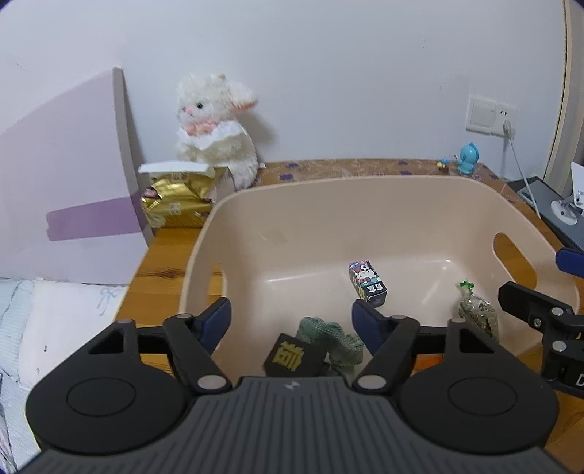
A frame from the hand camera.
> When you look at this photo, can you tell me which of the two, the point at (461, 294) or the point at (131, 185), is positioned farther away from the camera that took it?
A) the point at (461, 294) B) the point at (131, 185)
B)
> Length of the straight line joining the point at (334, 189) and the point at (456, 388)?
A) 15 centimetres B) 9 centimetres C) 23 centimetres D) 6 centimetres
C)
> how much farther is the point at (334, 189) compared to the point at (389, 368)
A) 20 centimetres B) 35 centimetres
A)
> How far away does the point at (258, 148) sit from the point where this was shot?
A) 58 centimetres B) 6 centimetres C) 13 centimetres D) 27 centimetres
A)
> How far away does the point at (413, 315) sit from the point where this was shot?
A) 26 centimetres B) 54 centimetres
A)
